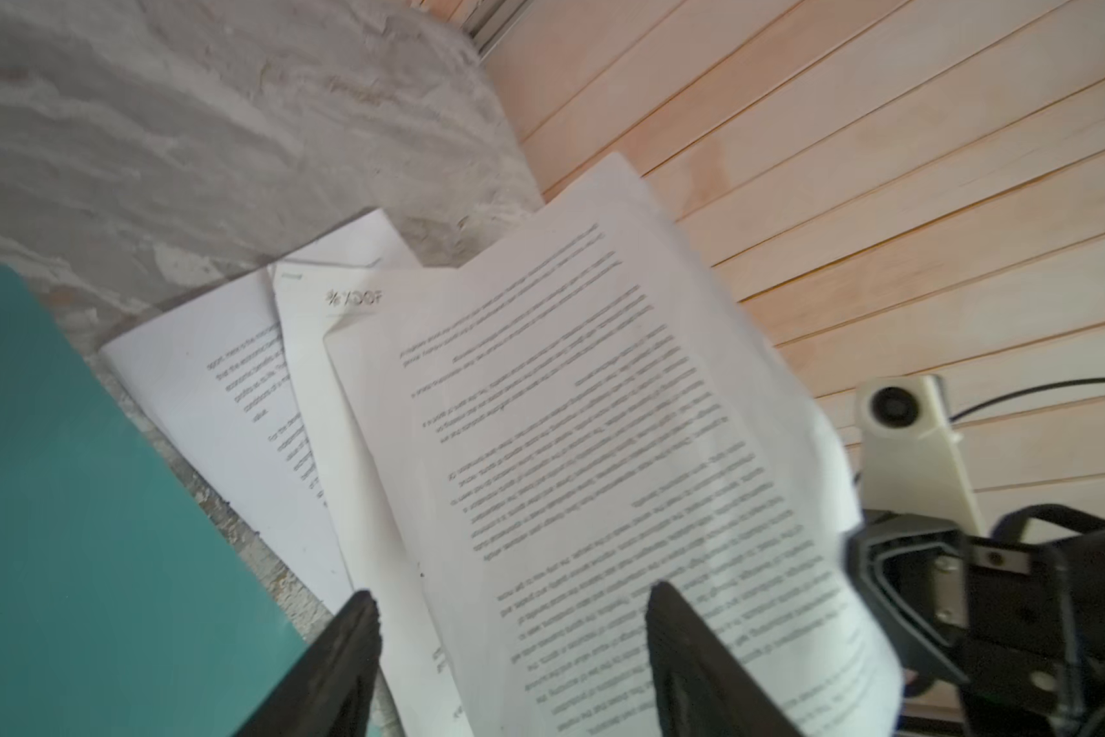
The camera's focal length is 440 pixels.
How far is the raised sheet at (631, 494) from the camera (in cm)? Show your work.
True size ≈ 20.6 cm
Opposite edges: (422, 575), (825, 421)
Apparent size = sqrt((825 - 422)^2 + (575 - 421)^2) = 431 px
Distance from the camera = focal length * true size / apparent size = 440 * 20.6 / 431 = 21.0 cm
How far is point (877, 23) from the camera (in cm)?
40.9
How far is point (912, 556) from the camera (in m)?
0.211
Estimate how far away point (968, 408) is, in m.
0.465
